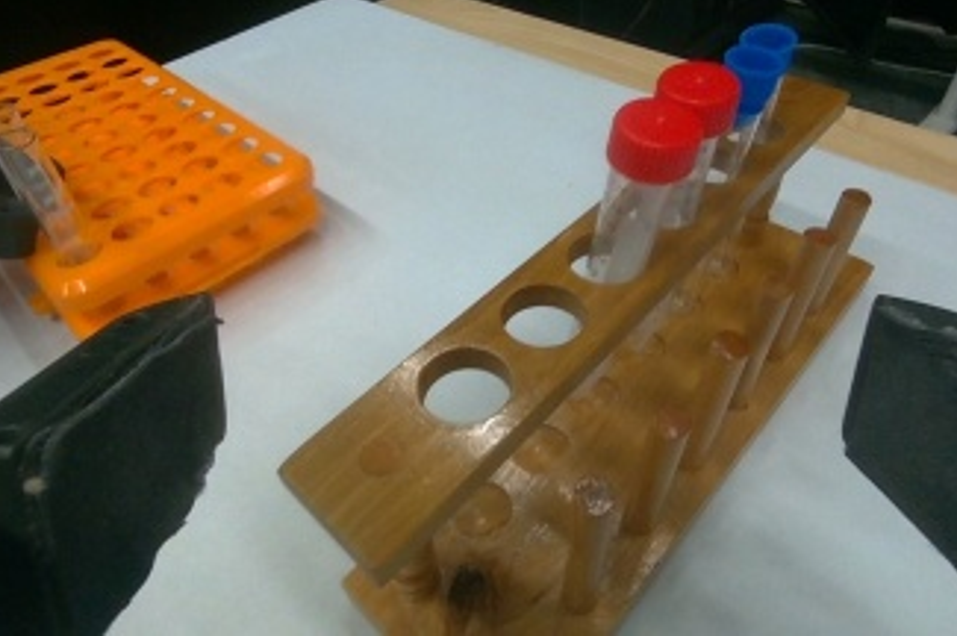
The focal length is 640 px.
Does the width of the red cap near (658, 128) fall short of 3 cm? Answer in JSON. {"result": true}
Horizontally, relative to the wooden rack near (507, 516), is the orange rack near (192, 195) left or right in the picture? Answer in JSON. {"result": "left"}
The wooden rack near (507, 516) stays where it is. Does the red cap near (658, 128) need to move up or down in the image to get there? Answer in JSON. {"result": "down"}
Does the red cap near (658, 128) lie farther from the camera than the orange rack near (192, 195), or closer to it? Answer in JSON. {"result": "closer"}
Image-space vertical direction needed to move the wooden rack near (507, 516) onto the orange rack near (192, 195): up or down? Answer in JSON. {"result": "up"}
Someone wants to drag the wooden rack near (507, 516) to the red cap near (658, 128). Do they drag it right or left in the picture? Answer in JSON. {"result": "right"}
